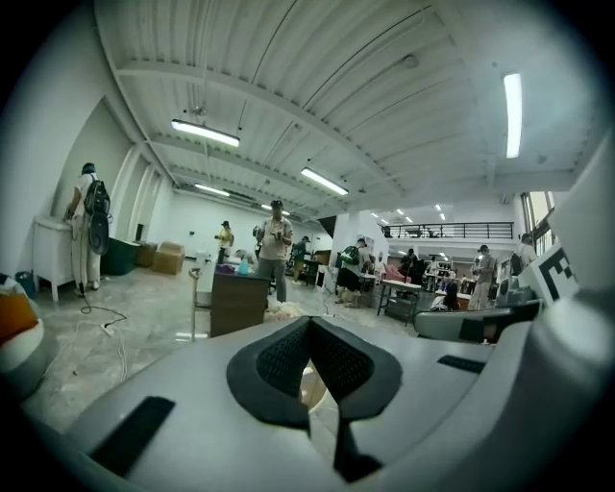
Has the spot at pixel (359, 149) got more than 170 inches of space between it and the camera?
no

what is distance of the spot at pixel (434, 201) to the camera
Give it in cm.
277.6 centimeters or so.

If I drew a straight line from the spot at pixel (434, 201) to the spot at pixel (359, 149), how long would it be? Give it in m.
Roughly 2.372 meters.

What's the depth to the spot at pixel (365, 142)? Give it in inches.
Looks like 75.7 inches.

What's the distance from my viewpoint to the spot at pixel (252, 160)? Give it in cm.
About 289.0 centimeters.

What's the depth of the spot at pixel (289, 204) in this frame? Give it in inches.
Maybe 204.0 inches.

